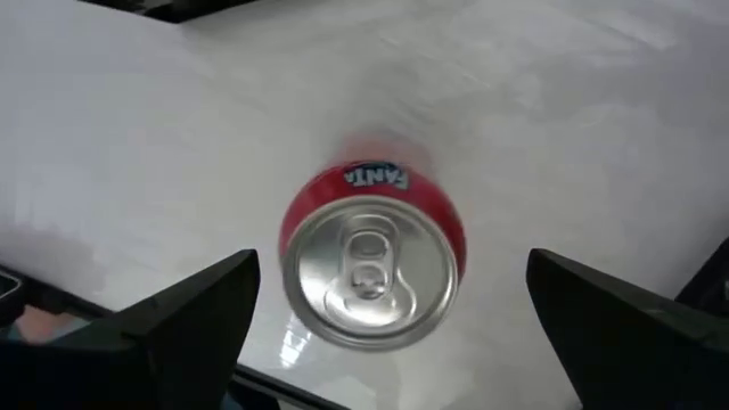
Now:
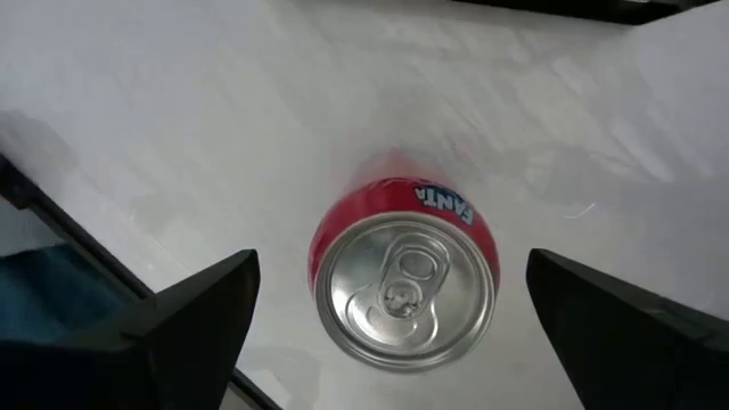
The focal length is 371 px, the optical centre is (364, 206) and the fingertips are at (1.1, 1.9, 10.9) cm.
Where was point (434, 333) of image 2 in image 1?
[413, 302]
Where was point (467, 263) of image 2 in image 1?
[416, 227]
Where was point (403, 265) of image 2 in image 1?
[356, 249]
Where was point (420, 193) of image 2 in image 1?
[349, 176]
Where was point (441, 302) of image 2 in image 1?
[407, 272]
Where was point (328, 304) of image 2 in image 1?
[308, 307]
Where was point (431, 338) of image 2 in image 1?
[412, 308]
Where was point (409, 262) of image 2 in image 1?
[362, 245]
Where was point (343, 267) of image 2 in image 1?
[306, 269]
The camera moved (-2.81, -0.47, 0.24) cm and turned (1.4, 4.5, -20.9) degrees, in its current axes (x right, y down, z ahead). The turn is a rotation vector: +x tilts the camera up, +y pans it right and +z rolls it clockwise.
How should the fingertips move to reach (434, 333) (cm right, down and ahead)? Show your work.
In image 1: (413, 302)
Lens distortion: small
Without the rotation = (413, 302) rotated by (-1.4, -4.5, 20.9) degrees = (345, 317)
Shift in x = 345 - 434 = -89 px
Pixels from centre = 345 - 364 = -19 px
Depth = (focal length · move right - pixels from centre · move ahead) / shift = (371 · (-2.81) - (-19) · 0.24) / (-89) = (-1042.51 - (-4.56)) / (-89) = -1037.95 / (-89) = 11.7 cm
Right of the camera = (x - centre x) · depth / focal length = (434 - 364) · 11.7 / 371 = 2.2 cm
Down from the camera = (y - centre y) · depth / focal length = (333 - 206) · 11.7 / 371 = 4.0 cm
From the fingertips = (right, down, depth) - fingertips = (2.2, 4.0, 11.7) - (1.1, 1.9, 10.9) = (1.1, 2.1, 0.8) cm
Between the fingers? no
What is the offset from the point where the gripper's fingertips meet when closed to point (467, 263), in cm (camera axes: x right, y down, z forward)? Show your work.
In image 1: (416, 227)
Lens distortion: small
Without the rotation = (416, 227) rotated by (-1.4, -4.5, 20.9) degrees = (375, 248)
Shift in x = 375 - 467 = -92 px
Pixels from centre = 375 - 364 = 11 px
Depth = (focal length · move right - pixels from centre · move ahead) / shift = (371 · (-2.81) - 11 · 0.24) / (-92) = (-1042.51 - 2.64) / (-92) = -1045.15 / (-92) = 11.4 cm
Right of the camera = (x - centre x) · depth / focal length = (467 - 364) · 11.4 / 371 = 3.2 cm
Down from the camera = (y - centre y) · depth / focal length = (263 - 206) · 11.4 / 371 = 1.8 cm
From the fingertips = (right, down, depth) - fingertips = (3.2, 1.8, 11.4) - (1.1, 1.9, 10.9) = (2.1, -0.1, 0.5) cm
Between the fingers? maybe
